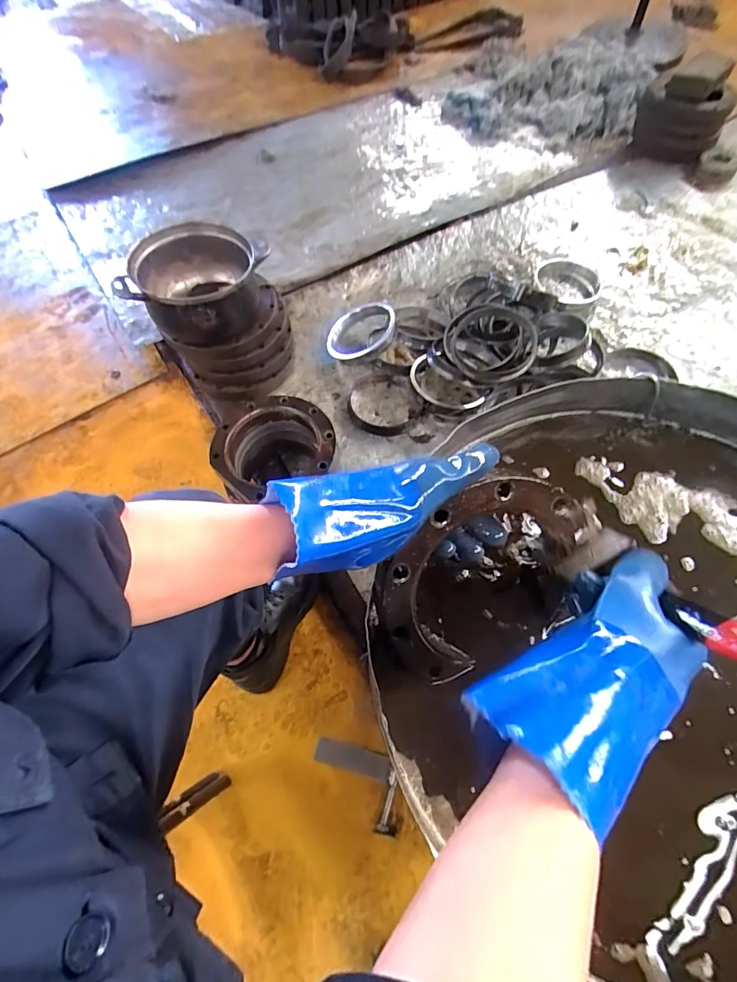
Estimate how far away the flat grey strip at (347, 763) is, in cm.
70.8
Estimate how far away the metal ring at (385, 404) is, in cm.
101.5
